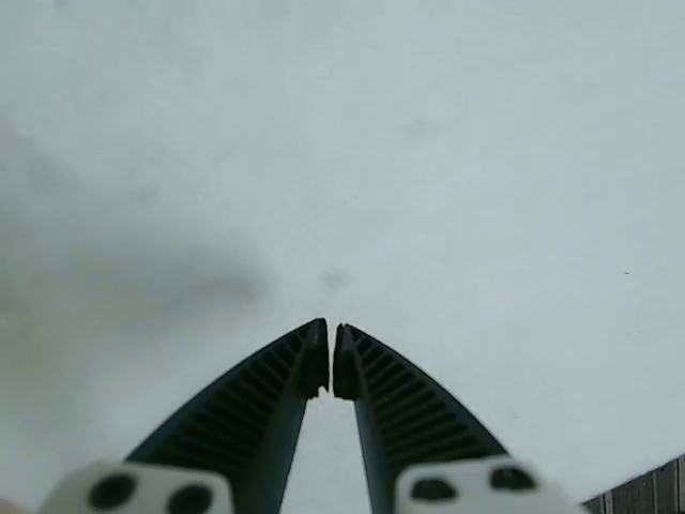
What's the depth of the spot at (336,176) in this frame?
15.5 cm
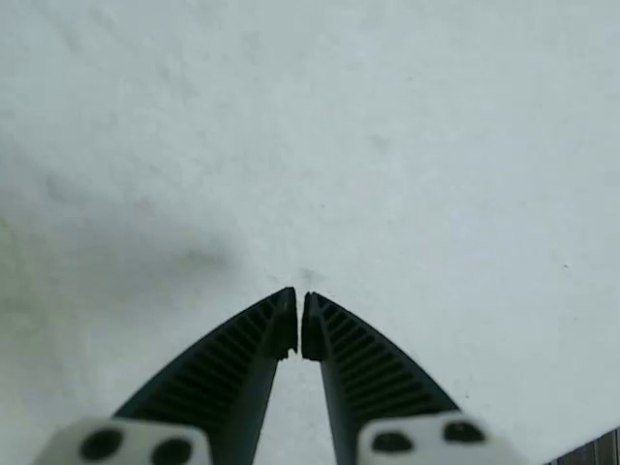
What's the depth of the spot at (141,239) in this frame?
15.4 cm
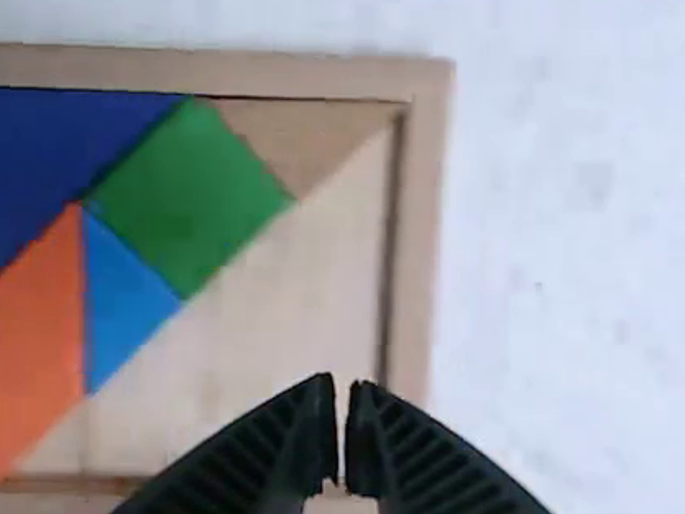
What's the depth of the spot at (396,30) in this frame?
17.9 cm
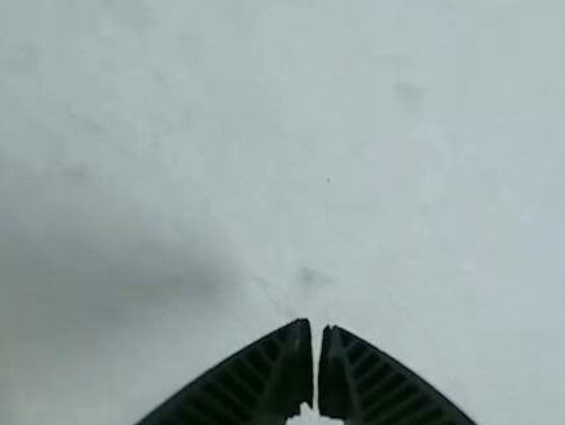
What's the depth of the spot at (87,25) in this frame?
13.6 cm
